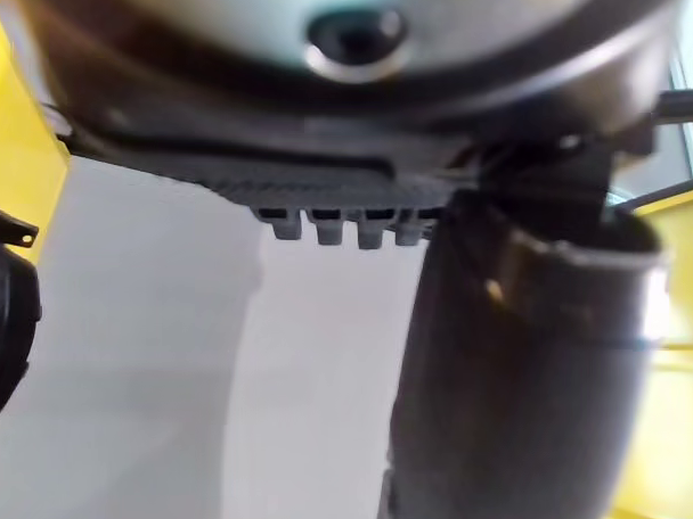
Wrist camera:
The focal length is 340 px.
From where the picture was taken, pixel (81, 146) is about 41.7 cm away.
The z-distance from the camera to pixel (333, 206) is 6.5 cm.
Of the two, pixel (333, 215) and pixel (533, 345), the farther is pixel (333, 215).
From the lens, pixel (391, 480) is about 5.9 cm away.
